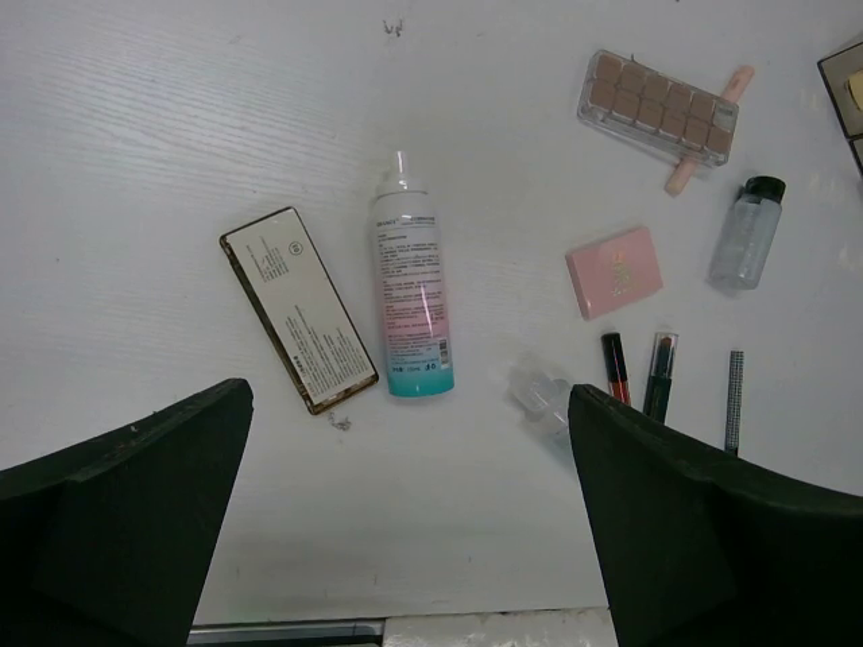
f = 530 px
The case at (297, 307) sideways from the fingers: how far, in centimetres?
Left by 7.8 cm.
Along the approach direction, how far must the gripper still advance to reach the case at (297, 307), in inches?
5.6 in.
